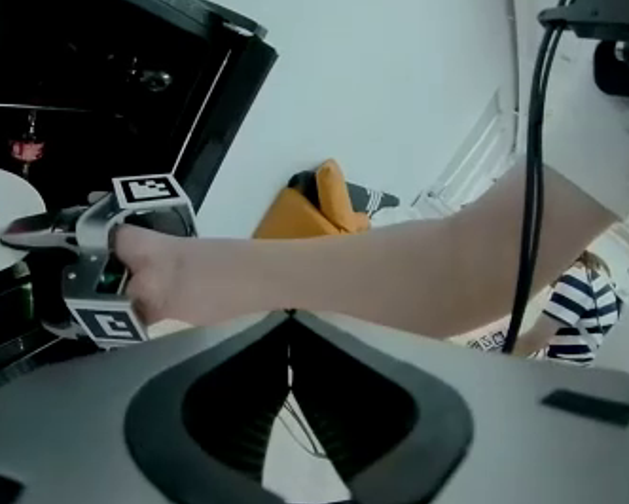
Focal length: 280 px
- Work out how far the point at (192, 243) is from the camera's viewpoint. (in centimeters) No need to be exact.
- 23 centimeters
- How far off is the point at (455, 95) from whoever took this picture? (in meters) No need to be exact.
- 2.16 meters
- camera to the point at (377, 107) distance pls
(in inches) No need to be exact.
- 62 inches
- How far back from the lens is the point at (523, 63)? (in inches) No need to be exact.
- 98 inches
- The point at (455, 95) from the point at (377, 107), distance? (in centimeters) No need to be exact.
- 116 centimeters
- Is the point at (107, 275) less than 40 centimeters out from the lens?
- yes
